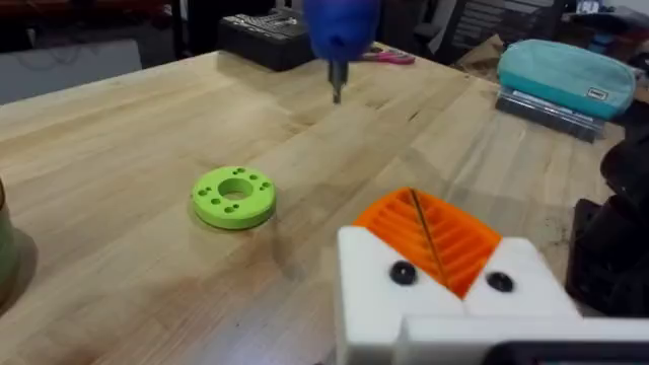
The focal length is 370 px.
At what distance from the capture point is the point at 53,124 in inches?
18.82

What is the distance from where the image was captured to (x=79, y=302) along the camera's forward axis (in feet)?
0.966

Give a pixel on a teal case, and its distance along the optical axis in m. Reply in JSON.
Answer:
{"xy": [568, 71], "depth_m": 0.700}

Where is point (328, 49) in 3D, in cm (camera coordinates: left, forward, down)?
(-0.3, 19.3, -7.2)

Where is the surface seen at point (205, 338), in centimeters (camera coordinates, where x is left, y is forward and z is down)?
(9.0, 28.7, 11.8)

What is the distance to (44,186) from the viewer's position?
389mm

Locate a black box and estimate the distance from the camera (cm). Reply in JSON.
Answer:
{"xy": [259, 35], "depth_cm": 70.6}

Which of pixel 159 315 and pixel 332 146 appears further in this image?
pixel 332 146

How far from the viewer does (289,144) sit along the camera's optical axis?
0.525m

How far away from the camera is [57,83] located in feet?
4.274

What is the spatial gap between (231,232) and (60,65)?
4.315 feet

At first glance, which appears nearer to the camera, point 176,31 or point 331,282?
point 331,282

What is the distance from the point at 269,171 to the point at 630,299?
0.405 meters

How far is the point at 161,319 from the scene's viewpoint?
293 millimetres

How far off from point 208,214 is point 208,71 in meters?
0.404

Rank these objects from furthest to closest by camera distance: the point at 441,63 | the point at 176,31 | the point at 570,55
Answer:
the point at 176,31, the point at 441,63, the point at 570,55

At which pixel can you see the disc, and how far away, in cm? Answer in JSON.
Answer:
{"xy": [234, 196], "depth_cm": 41.7}

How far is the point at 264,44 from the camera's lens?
2.320 ft

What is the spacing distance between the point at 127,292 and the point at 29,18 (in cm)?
127.4

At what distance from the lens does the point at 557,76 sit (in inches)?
27.71
